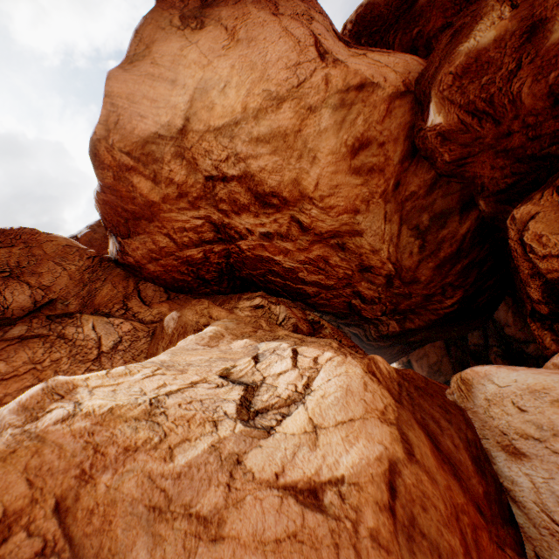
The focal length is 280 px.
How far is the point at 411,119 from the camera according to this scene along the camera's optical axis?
41.9 ft

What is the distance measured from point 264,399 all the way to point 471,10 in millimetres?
17184

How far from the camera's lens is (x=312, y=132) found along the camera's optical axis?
12.1 metres

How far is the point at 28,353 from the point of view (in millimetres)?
12562

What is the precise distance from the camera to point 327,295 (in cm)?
1738

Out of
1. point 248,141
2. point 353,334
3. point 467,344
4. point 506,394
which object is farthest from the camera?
point 467,344

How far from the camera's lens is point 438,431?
239 inches

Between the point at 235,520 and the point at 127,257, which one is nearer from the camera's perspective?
the point at 235,520

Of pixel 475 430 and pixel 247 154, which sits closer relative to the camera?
pixel 475 430

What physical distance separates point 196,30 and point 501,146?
14.4 m

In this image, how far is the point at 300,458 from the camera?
4801 millimetres

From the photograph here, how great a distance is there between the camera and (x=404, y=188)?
1312 cm

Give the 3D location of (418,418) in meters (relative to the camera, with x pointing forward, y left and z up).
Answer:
(6.22, -3.10, -3.10)

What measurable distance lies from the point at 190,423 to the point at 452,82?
1414 centimetres

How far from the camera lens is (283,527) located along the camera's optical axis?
153 inches

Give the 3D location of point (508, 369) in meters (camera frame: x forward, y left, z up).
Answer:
(6.23, -5.11, -1.99)

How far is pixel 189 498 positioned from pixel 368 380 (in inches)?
161

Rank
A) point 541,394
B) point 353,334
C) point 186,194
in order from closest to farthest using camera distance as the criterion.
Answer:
point 541,394
point 186,194
point 353,334

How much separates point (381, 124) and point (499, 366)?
415 inches

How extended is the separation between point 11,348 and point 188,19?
17.4 meters

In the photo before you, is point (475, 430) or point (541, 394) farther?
point (475, 430)

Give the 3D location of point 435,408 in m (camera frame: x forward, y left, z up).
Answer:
(6.48, -3.61, -2.99)

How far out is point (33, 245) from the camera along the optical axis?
1933cm
